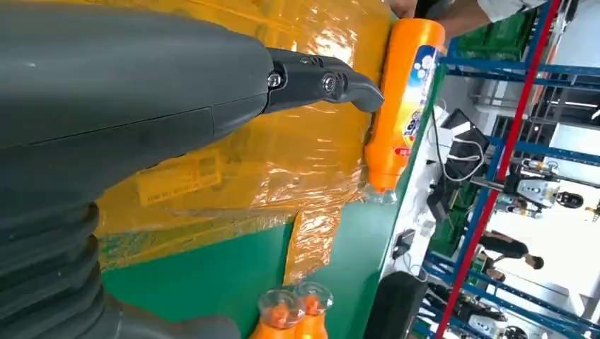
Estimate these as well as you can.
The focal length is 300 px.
Point (105, 247) sits 22 centimeters from the camera.
In the real scene, point (366, 179) and point (400, 17) are separated by 27 centimeters, point to point.
The z-distance from the camera to point (424, 80) is 45 centimeters.
Point (400, 17) has a depth from the camera of 48 centimeters.
Measured from the camera, the farther of point (235, 139) and point (366, 179) is point (366, 179).
Of point (221, 18) and point (240, 318), the more distant from the viewpoint is point (240, 318).
From point (235, 139) to point (240, 318) it is 25 centimeters.
